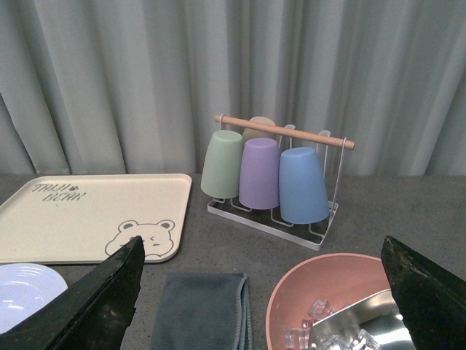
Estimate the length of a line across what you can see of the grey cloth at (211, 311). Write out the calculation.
Physical span ≈ 12.6 cm
Opposite edges: (157, 311), (250, 311)
Apparent span = 250 − 157 = 93 px
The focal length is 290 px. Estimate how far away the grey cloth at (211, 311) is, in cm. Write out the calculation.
Distance from the camera = focal length × physical span ÷ apparent span = 290 × 12.6 ÷ 93 = 39.3 cm
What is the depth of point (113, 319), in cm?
7.7
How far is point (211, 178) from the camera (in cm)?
51.5
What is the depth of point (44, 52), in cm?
58.6
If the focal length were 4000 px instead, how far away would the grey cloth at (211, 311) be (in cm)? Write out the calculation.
Distance from the camera = focal length × physical span ÷ apparent span = 4000 × 12.6 ÷ 93 = 541.9 cm
